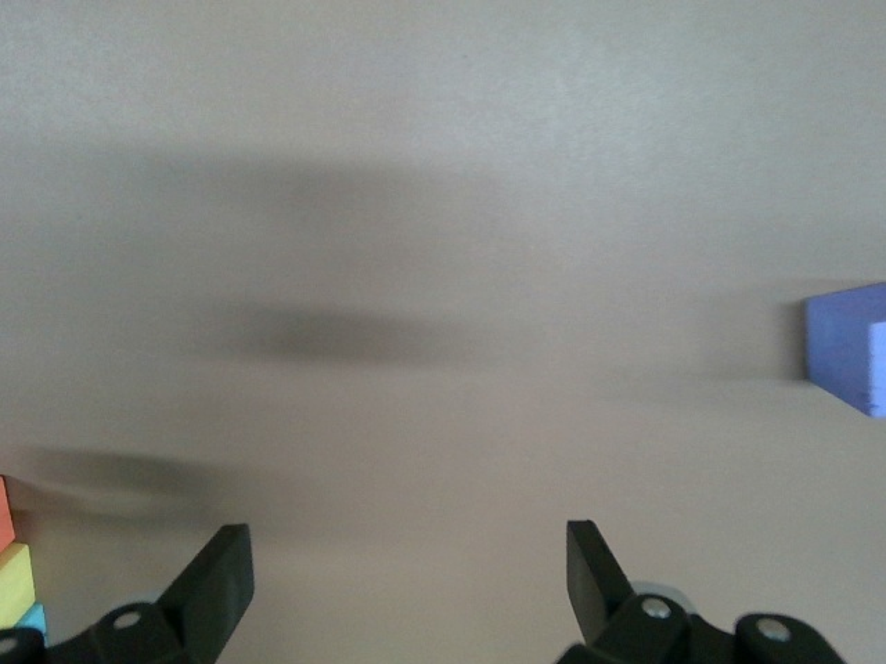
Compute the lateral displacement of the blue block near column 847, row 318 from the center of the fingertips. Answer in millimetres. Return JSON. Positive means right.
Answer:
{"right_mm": 254}
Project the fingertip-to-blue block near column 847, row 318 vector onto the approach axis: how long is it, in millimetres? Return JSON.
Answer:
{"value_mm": 160}
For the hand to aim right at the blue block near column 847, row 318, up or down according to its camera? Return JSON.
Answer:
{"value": "up"}
